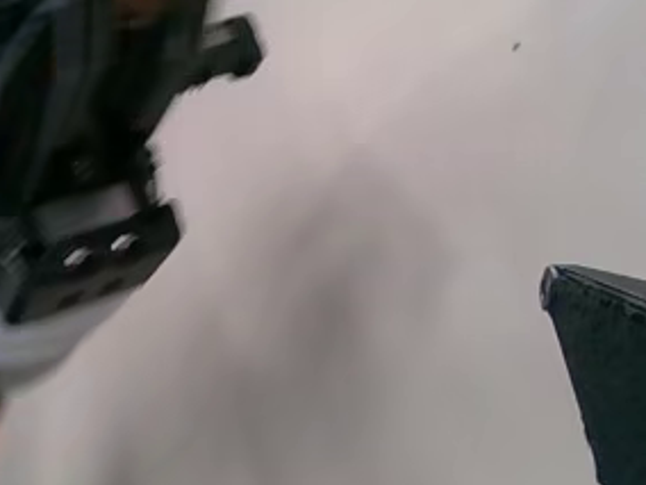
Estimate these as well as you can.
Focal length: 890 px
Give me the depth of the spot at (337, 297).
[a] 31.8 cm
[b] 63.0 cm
[a]
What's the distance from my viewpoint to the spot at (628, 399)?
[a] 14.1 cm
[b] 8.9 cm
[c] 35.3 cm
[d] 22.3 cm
[b]
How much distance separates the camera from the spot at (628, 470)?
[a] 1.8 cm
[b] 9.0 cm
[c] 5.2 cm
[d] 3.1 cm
[b]
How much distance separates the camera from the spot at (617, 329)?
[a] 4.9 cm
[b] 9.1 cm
[b]
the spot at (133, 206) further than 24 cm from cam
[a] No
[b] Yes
[a]
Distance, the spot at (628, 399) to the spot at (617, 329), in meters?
0.007 m
